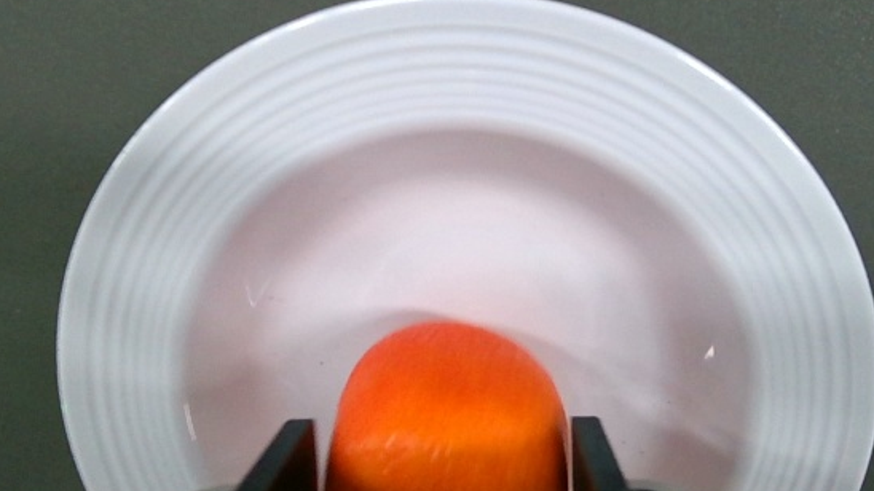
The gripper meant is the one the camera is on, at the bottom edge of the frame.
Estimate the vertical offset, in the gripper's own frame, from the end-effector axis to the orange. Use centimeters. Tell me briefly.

Go 1.7 cm up.

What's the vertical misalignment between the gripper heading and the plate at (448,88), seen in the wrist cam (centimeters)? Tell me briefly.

The plate is 10.0 cm up.

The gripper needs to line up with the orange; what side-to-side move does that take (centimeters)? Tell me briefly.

About 0.3 cm to the right, I think.

